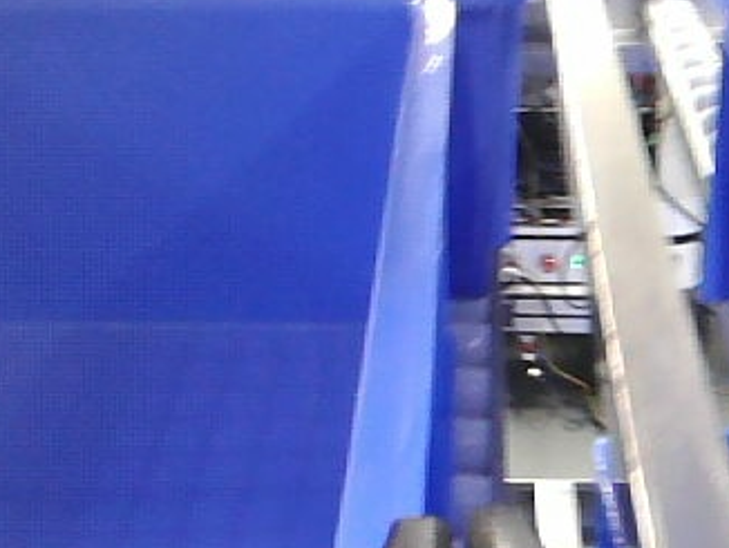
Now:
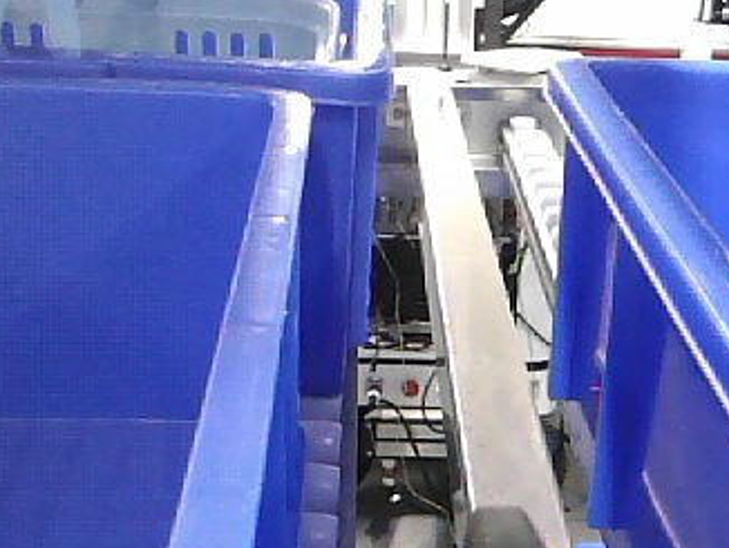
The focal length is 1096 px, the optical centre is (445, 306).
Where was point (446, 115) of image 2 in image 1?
out of view
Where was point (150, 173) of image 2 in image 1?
[294, 83]
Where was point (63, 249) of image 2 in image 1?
[213, 161]
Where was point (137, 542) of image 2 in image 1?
[296, 447]
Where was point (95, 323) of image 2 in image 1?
[246, 232]
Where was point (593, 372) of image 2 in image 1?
out of view
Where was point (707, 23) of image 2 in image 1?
out of view
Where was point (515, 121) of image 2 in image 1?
out of view
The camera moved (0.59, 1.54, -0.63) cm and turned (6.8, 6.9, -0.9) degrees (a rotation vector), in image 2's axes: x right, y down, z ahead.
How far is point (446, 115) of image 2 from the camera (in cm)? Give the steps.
Match in image 1: out of view, so can't triangulate
Depth by eye ~ 91.8 cm
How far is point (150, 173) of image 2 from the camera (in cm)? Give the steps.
Match in image 1: (294, 83)
Lens distortion: small
Without the rotation = (294, 83) rotated by (-6.8, -6.9, 0.9) degrees = (163, 209)
Shift in y = 209 - 173 = 36 px
Pixels from centre = 209 - 306 = -97 px
Depth = (focal length * move down - pixels from centre * move ahead) / shift = (1096 * 1.54 - (-97) * (-0.63)) / 36 = (1687.84 - 61.11) / 36 = 1626.73 / 36 = 45.2 cm
